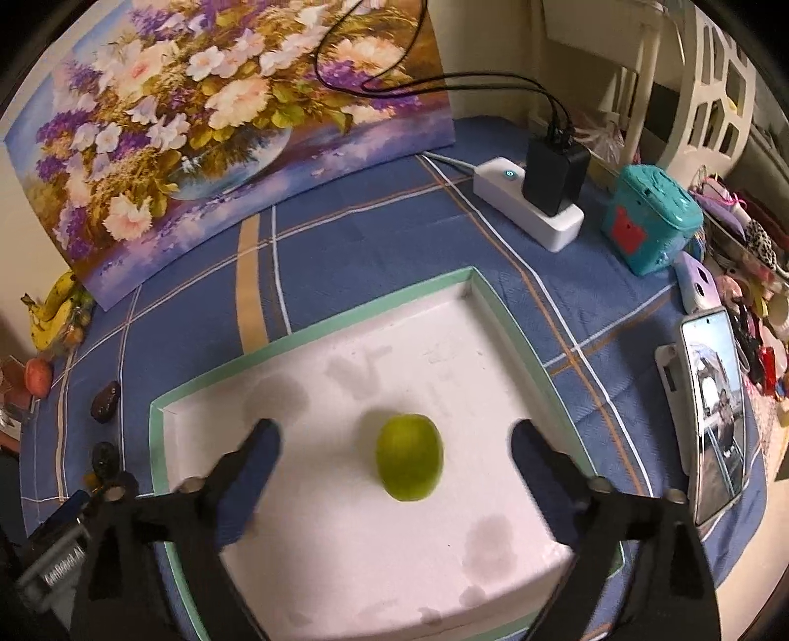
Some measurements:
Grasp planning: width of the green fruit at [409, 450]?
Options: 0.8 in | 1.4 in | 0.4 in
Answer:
1.4 in
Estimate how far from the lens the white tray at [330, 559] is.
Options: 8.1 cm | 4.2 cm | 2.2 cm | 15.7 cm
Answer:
15.7 cm
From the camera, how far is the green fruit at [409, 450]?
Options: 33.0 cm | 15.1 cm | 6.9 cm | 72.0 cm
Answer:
15.1 cm
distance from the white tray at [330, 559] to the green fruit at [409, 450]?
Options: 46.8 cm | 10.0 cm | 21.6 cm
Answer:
10.0 cm
